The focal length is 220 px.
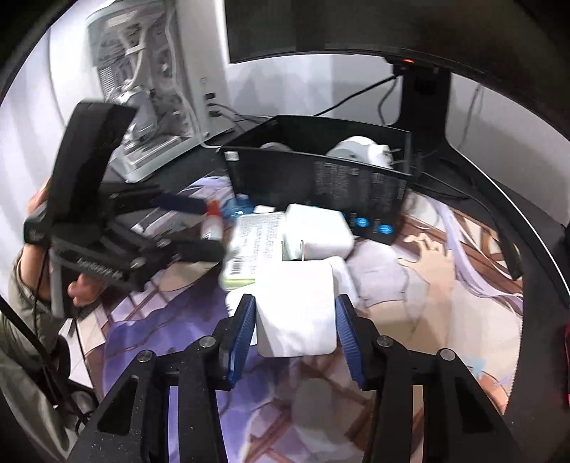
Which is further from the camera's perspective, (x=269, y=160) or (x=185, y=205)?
(x=185, y=205)

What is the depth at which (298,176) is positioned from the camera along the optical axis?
17.8 cm

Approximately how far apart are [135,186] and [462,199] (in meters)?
0.391

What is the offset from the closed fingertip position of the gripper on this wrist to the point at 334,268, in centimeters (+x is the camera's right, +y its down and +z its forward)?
(2.7, -2.1, 2.7)

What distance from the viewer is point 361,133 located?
0.226m

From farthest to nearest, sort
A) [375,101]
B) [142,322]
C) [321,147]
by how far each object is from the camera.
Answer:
[375,101] → [321,147] → [142,322]

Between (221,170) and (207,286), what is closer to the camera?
(207,286)

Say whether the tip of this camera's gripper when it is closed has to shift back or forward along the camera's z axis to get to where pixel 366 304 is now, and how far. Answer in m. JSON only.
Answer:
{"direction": "forward", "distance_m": 0.022}

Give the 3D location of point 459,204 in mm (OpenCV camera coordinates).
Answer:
(212, -54, 221)

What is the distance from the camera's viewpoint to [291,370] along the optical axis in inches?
4.85

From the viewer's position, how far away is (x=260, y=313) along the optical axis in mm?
115

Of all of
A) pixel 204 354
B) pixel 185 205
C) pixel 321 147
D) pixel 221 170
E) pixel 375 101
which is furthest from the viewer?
pixel 375 101

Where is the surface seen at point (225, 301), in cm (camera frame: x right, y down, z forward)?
(-5.4, 4.2, 16.1)

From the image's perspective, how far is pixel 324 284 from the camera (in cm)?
12.0

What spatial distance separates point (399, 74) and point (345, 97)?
359 millimetres

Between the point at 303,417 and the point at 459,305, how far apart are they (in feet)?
0.473

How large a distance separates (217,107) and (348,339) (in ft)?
1.622

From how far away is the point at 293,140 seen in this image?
0.274 meters

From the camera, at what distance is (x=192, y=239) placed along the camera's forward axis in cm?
14.1

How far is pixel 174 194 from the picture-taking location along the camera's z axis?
18.8cm

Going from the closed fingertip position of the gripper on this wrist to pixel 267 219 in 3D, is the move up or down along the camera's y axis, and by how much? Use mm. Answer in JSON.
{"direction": "up", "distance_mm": 61}

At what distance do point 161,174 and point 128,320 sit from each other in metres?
0.301

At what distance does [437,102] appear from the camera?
246mm

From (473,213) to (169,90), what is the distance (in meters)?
0.617

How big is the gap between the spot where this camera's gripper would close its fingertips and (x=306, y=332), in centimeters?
2.0

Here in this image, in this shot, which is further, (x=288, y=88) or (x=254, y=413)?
(x=288, y=88)

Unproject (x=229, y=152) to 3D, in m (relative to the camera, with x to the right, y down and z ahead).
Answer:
(-0.064, -0.091, 0.191)
